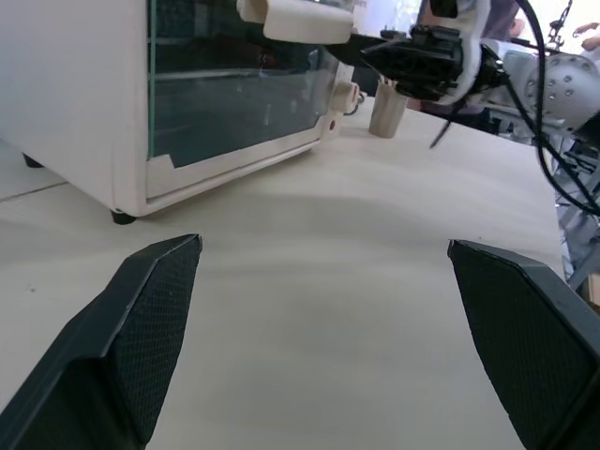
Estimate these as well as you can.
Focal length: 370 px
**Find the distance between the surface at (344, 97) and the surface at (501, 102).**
Approx. 17.9 cm.

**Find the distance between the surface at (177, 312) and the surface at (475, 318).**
Approx. 6.9 cm.

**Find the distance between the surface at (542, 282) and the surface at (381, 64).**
Approx. 27.7 cm.

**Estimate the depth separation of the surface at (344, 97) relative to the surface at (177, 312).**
Approx. 35.7 cm.

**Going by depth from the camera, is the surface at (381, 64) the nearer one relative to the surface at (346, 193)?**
Yes.

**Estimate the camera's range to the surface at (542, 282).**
Approx. 7.0 cm.

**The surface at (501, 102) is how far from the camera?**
Approx. 31.5 cm.

